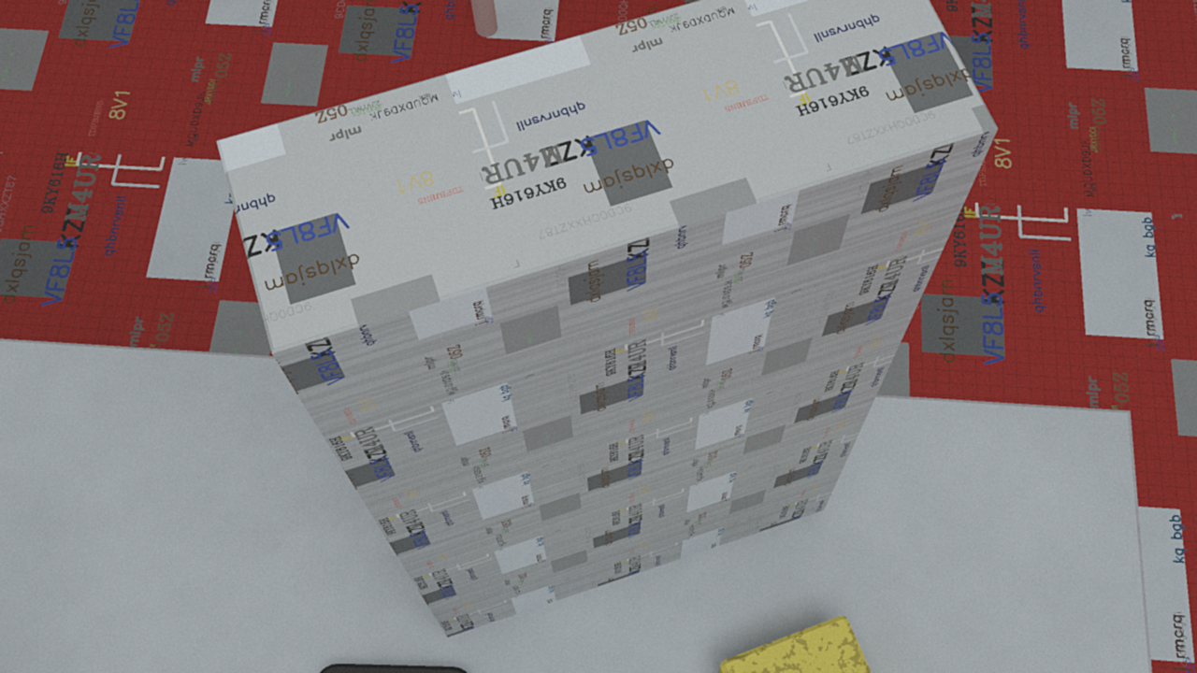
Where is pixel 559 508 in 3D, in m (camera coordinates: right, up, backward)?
(-0.014, -0.061, -0.482)

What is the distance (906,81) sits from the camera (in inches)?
12.99

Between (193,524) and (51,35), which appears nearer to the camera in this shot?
(193,524)

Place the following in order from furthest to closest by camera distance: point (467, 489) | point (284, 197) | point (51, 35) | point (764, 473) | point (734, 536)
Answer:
point (51, 35), point (734, 536), point (764, 473), point (467, 489), point (284, 197)

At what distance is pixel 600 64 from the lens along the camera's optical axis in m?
0.334

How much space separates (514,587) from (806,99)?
29.3 cm

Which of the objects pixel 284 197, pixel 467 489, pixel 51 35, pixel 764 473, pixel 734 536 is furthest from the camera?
pixel 51 35

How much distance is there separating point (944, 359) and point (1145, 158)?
37.1 cm

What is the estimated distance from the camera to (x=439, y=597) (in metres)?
0.535

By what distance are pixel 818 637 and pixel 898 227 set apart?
25.7 centimetres

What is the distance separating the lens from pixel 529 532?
1.628 feet

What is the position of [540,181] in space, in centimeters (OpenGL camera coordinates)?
(-1.4, 3.6, -32.1)

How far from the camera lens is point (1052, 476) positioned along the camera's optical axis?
2.042 feet

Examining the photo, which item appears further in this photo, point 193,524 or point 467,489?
point 193,524

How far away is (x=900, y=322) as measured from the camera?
0.425 metres

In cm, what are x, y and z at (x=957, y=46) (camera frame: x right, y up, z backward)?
(44.9, 36.3, -170.8)

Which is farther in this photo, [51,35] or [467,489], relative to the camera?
[51,35]

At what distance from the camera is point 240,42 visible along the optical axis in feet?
5.689

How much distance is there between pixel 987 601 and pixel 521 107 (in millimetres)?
372

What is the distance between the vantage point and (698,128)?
32.6cm

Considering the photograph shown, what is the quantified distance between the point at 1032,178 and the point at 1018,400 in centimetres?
28.9

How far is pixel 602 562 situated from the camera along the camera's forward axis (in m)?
0.570

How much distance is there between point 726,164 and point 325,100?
4.742 ft
